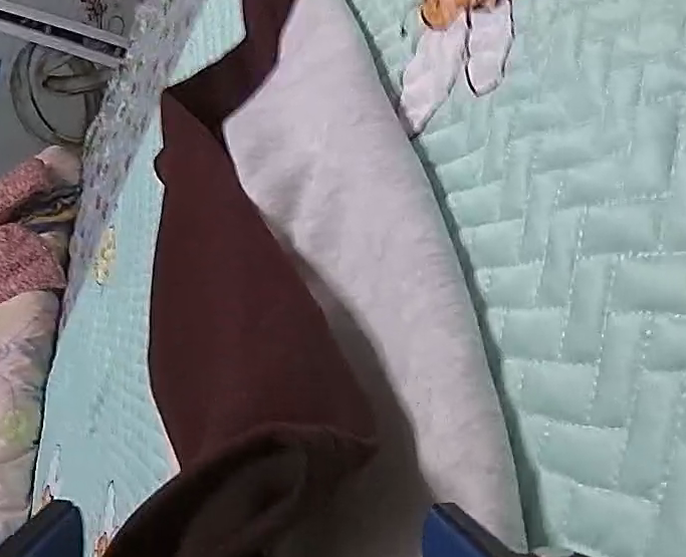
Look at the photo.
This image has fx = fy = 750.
pixel (350, 140)/pixel (41, 251) closer to camera = pixel (350, 140)
camera range to pixel (74, 9) = 231 cm
pixel (71, 446) range from camera = 90 cm
measured depth of pixel (549, 25) = 24 cm
d_depth(pixel (110, 191), pixel (360, 330)) = 96 cm
